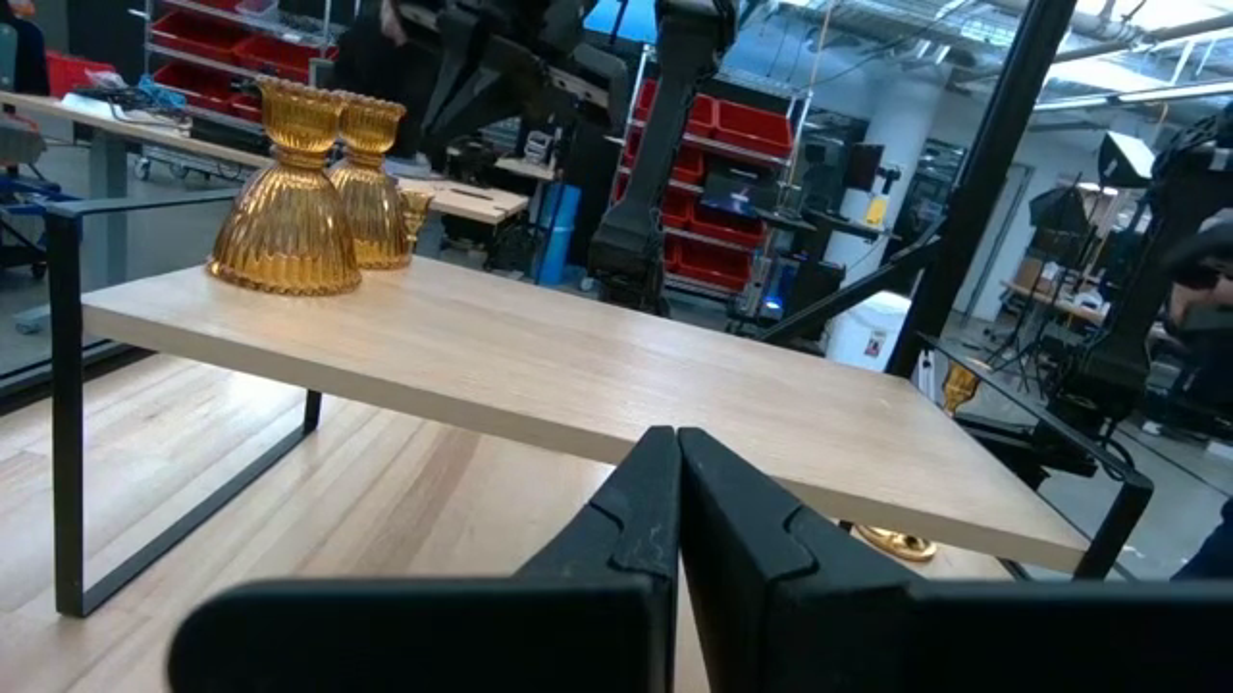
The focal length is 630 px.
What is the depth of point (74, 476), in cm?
25.0
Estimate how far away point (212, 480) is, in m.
0.38
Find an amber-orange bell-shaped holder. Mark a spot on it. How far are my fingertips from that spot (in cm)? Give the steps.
Where the fingertips would meet: pixel (679, 461), depth ≈ 11.0 cm
Amber-orange bell-shaped holder: pixel (284, 247), depth ≈ 28.5 cm
Ahead = object depth − fingertip depth = 28.5 − 11.0 = 17.5 cm
Right of the fingertips ≈ -16.5 cm
Down from the fingertips ≈ -6.7 cm
Total distance = √(ahead² + right² + down²) = √(17.5² + (-16.5)² + (-6.7)²) = 25.0 cm
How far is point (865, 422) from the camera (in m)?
0.32
